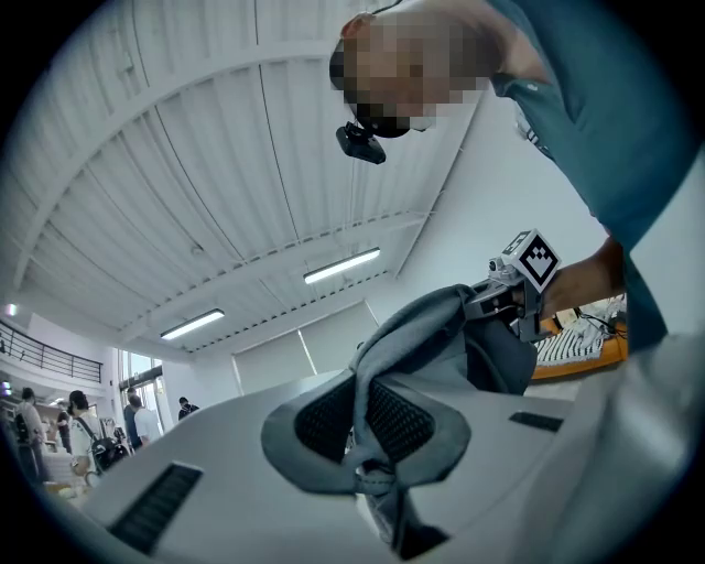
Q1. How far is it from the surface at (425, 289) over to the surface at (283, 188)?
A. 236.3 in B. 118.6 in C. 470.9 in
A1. B

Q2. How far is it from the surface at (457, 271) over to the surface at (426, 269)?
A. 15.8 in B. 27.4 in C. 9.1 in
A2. B

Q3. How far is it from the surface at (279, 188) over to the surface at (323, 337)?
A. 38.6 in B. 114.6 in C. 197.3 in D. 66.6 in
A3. B

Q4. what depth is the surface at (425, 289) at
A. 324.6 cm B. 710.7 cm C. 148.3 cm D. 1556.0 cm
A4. A

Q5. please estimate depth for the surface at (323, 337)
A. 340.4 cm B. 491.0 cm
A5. A

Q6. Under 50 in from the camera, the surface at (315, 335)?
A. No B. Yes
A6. A

